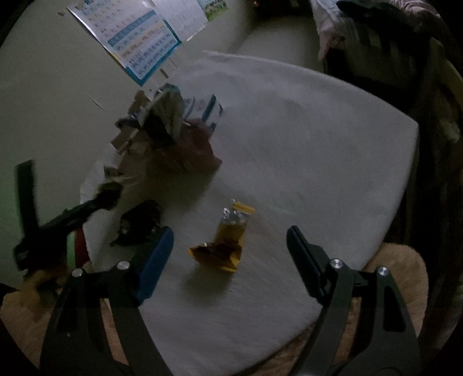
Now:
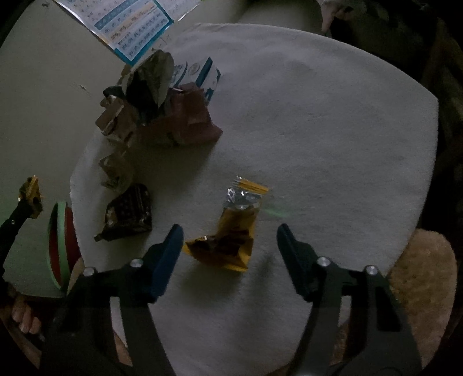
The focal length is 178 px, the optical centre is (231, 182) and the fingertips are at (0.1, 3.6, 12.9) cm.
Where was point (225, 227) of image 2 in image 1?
[220, 236]
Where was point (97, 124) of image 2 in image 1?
[112, 143]
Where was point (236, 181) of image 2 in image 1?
[231, 202]
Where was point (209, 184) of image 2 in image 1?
[211, 204]
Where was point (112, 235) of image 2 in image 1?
[125, 241]
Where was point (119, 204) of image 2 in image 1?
[133, 215]
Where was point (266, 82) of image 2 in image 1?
[261, 118]
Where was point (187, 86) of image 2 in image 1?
[194, 121]
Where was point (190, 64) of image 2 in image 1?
[197, 99]
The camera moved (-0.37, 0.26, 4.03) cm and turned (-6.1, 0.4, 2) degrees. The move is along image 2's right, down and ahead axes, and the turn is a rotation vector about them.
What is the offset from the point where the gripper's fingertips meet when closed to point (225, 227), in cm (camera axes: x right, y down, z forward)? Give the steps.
In image 1: (220, 236)
Lens distortion: too large to triangulate
Depth ≈ 11.7 cm
Right of the camera = (x - centre x) * depth / focal length = (225 - 231) * 11.7 / 178 = -0.4 cm
Down from the camera = (y - centre y) * depth / focal length = (227 - 182) * 11.7 / 178 = 3.0 cm
From the fingertips = (right, down, depth) - fingertips = (-0.4, 3.0, 11.7) - (0.1, 3.6, 12.9) = (-0.5, -0.6, -1.2) cm
If I closed now, would that point be between the fingertips? yes
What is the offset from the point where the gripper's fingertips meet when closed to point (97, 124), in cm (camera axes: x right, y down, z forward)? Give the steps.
In image 1: (112, 143)
Lens distortion: too large to triangulate
Depth ≈ 21.7 cm
Right of the camera ≈ -21.8 cm
Down from the camera ≈ -9.4 cm
From the fingertips = (right, down, depth) - fingertips = (-21.8, -9.4, 21.7) - (0.1, 3.6, 12.9) = (-21.9, -13.0, 8.8) cm
If I closed now, would that point be between the fingertips? no
